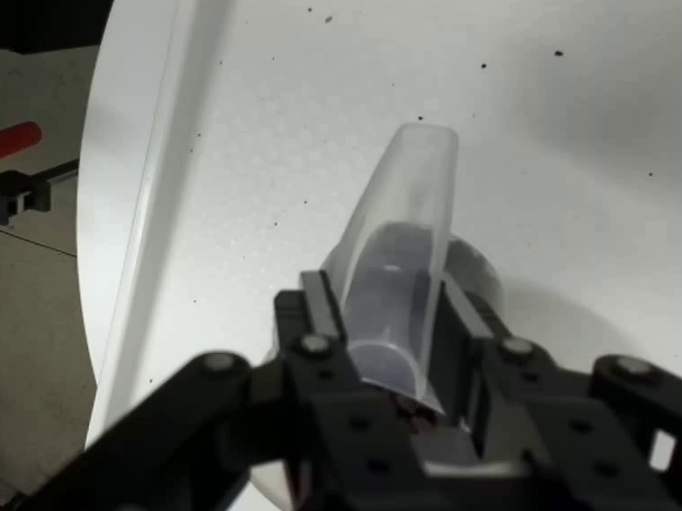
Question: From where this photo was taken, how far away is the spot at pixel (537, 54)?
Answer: 323 millimeters

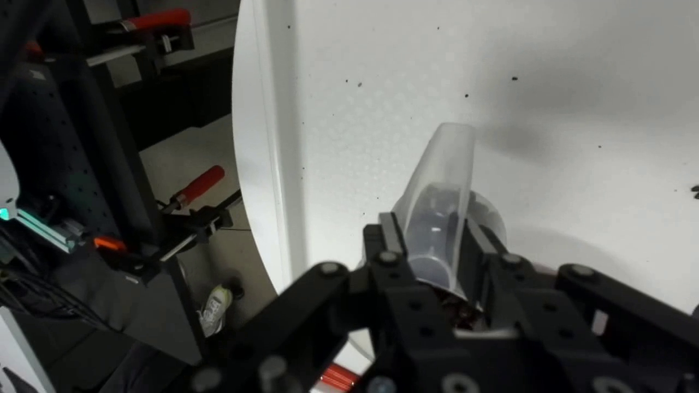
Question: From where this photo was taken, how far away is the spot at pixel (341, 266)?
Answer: 120 millimeters

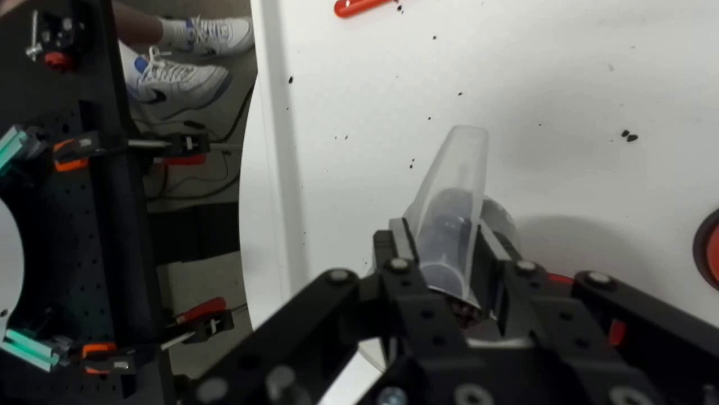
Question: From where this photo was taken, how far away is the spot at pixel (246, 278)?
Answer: 468 millimeters

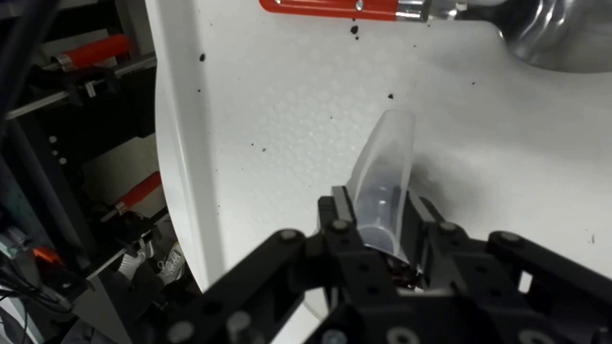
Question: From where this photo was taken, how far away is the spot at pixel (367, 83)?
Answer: 219 millimeters

